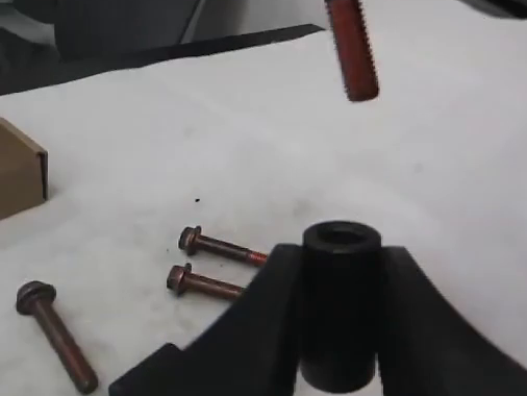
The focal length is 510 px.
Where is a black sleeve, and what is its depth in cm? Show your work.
Pixel: (339, 325)
Endpoints: (340, 393), (343, 221)
Size in the image = sqrt((343 - 340)**2 + (393 - 221)**2) = 172 px
Real size ~ 3.7 cm
Distance = focal length * real size / size in the image = 510 * 3.7 / 172 = 11.0 cm
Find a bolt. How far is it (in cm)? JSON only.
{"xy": [351, 47], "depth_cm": 12.8}
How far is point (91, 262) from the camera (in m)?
0.325
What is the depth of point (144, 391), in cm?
6.3
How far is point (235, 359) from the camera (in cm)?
7.2
